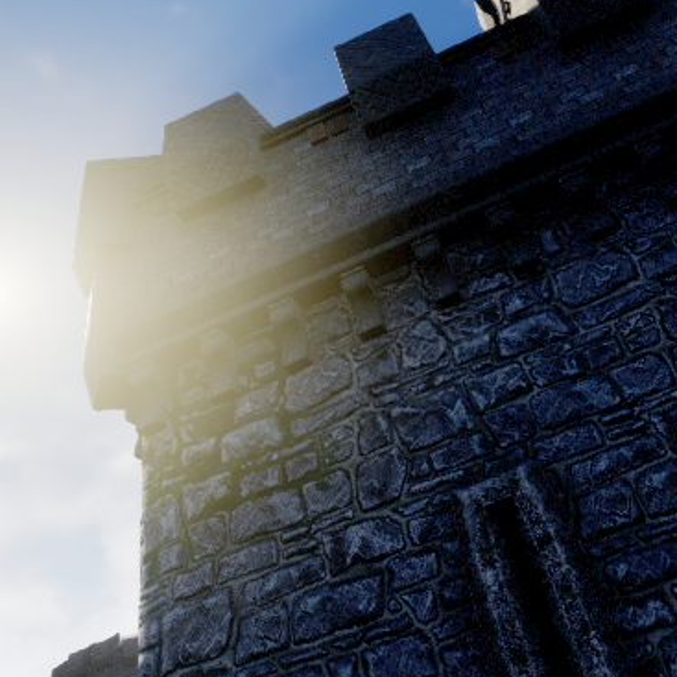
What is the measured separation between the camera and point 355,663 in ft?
19.3

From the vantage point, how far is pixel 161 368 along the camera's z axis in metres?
8.34

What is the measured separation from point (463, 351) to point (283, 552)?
9.19ft

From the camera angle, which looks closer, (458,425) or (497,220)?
(458,425)

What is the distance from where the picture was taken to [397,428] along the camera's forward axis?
6.67m

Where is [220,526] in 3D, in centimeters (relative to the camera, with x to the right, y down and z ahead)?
(-123, 197, 709)

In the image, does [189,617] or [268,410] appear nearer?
[189,617]

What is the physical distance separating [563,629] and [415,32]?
7.59 meters

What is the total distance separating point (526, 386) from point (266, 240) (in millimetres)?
3981

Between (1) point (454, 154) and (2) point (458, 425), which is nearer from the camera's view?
(2) point (458, 425)

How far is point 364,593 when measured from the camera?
20.0 ft

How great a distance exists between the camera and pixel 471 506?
5757 mm

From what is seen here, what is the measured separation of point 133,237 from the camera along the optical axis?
9260mm

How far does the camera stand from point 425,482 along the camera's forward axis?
6.29 m

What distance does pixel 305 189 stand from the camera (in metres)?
8.29

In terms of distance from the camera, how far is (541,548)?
534 cm

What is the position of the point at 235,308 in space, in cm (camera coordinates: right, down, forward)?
(-130, -42, 790)

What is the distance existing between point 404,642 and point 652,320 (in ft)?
12.9

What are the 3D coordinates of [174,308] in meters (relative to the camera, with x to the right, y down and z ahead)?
(-2.11, -0.44, 8.15)

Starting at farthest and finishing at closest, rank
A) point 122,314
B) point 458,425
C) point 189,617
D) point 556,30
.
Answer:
point 122,314, point 556,30, point 189,617, point 458,425

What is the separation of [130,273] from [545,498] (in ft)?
21.0

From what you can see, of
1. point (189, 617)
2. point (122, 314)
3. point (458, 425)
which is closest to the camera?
point (458, 425)

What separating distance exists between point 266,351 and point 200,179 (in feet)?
9.20
